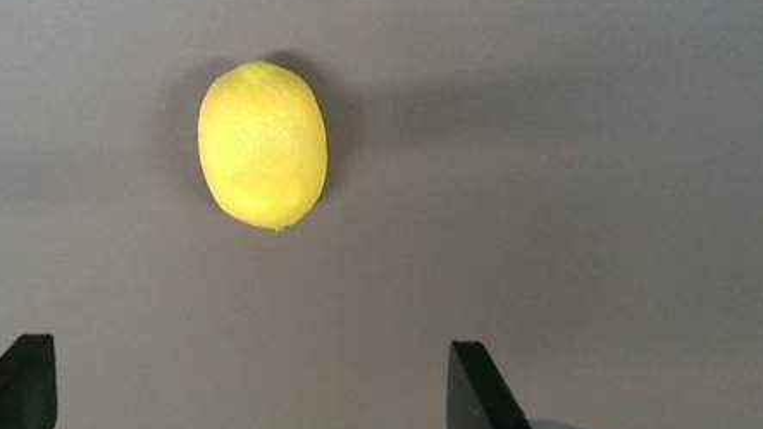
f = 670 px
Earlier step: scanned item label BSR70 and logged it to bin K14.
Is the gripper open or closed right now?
Open
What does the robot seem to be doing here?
It seems to be approaching a lemon to pick it up.
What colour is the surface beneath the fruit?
Greyish brown
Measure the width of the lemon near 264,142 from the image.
Roughly 6.3 cm.
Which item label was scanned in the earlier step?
BSR70
